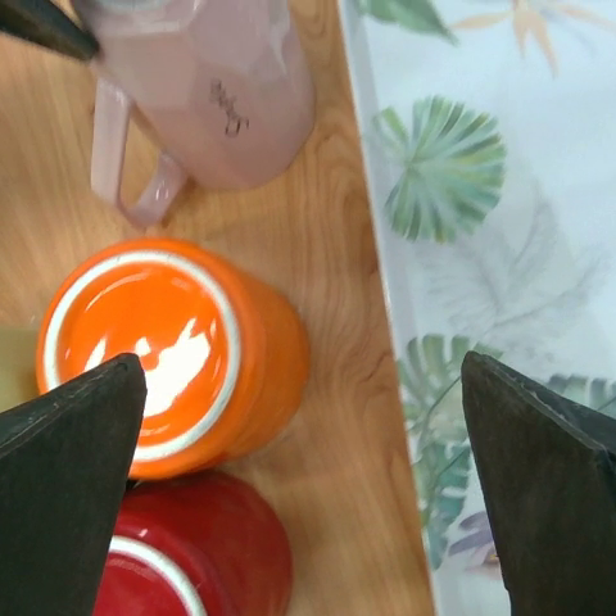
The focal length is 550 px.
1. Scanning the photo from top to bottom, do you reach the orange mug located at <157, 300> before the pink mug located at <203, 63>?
No
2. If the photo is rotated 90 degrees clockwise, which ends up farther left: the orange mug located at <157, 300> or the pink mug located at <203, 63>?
The orange mug
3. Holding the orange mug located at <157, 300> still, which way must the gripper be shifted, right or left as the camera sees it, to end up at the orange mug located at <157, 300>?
Left
